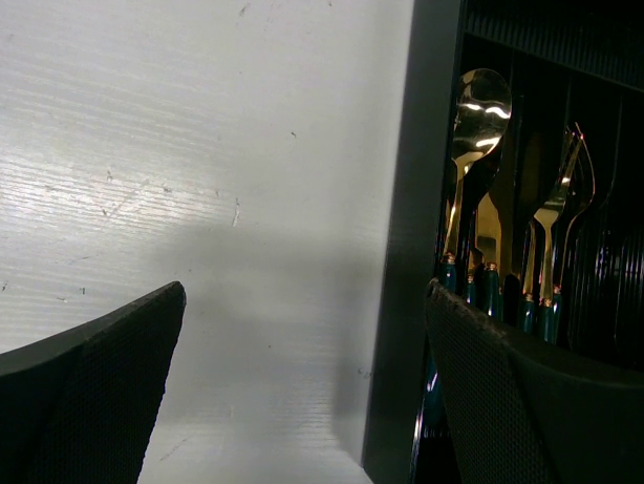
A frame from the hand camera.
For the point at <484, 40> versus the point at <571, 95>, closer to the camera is the point at <484, 40>.
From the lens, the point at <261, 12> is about 220 millimeters away.
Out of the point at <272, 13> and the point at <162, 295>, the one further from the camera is the point at <272, 13>.
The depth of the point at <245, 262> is 217 millimeters.
